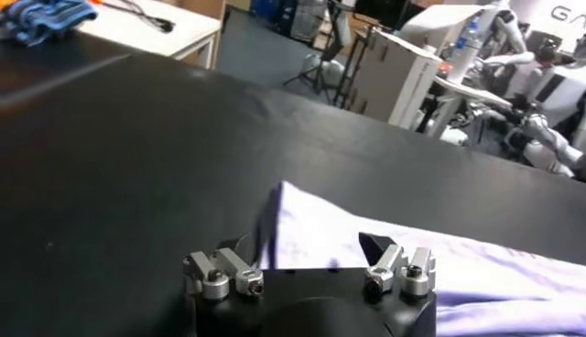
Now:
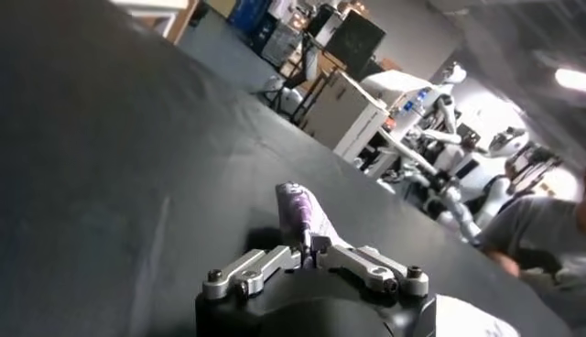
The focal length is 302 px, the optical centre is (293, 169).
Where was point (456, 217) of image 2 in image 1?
[547, 145]
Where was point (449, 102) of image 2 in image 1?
[509, 17]
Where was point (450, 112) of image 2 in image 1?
[513, 28]
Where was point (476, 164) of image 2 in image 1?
[560, 79]
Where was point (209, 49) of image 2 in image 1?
[242, 50]
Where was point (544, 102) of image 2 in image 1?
out of view
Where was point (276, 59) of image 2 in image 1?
[307, 36]
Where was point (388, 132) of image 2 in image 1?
[445, 78]
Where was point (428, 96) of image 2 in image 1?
[483, 21]
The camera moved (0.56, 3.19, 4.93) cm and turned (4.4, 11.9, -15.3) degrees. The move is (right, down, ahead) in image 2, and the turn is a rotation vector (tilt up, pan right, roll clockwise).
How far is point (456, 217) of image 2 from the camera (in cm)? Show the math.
Match in image 1: (547, 145)
Lens distortion: small
Corrected for the turn = (547, 145) rotated by (-4.4, -11.9, 15.3) degrees = (451, 221)
Disparity in x = 451 - 456 = -5 px, too small to triangulate
Estimated depth ≈ 174.8 cm
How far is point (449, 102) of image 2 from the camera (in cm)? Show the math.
Match in image 1: (509, 17)
Lens distortion: small
Corrected for the turn = (509, 17) rotated by (-4.4, -11.9, 15.3) degrees = (446, 106)
Disparity in y = 106 - 102 = 4 px, too small to triangulate
Estimated depth ≈ 258.8 cm
